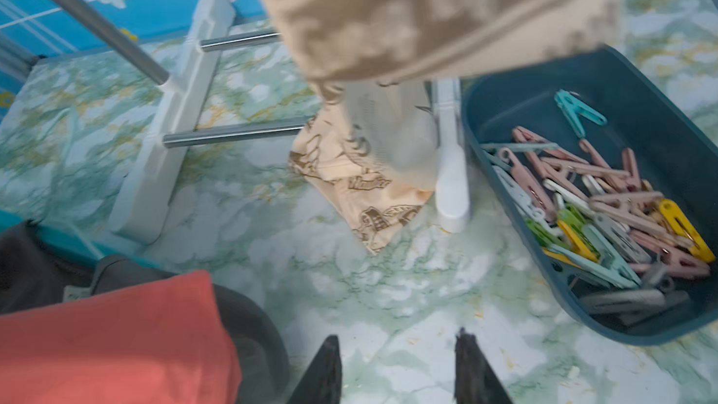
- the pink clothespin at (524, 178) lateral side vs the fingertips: right
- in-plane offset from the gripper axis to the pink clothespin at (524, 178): right by 0.13 metres and down by 0.07 metres
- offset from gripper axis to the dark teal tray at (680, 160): right by 0.26 metres and down by 0.04 metres
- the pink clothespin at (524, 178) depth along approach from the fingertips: 0.23 metres
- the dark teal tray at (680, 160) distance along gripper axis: 0.20 metres
